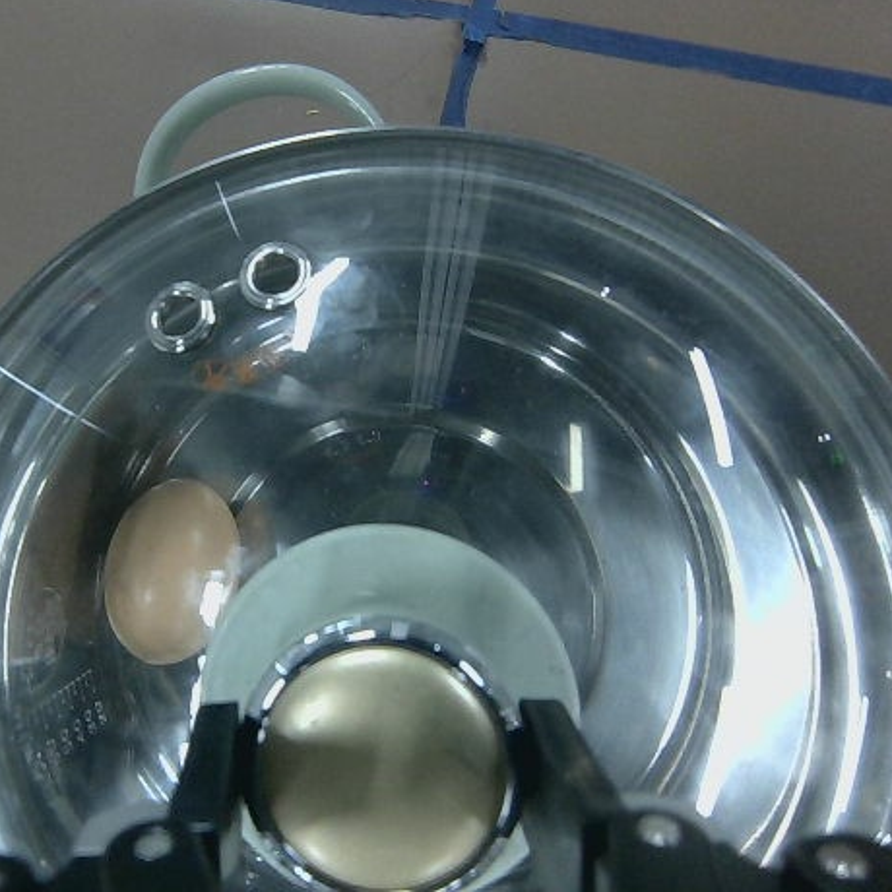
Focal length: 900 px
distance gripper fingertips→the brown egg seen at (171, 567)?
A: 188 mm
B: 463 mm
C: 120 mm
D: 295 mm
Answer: C: 120 mm
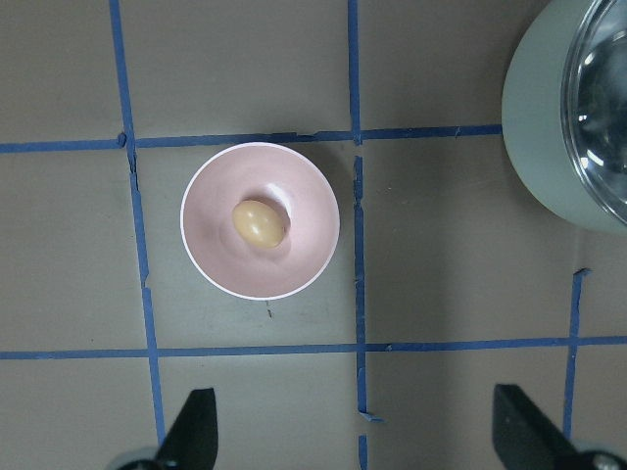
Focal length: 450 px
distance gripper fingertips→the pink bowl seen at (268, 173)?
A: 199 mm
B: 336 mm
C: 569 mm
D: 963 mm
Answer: B: 336 mm
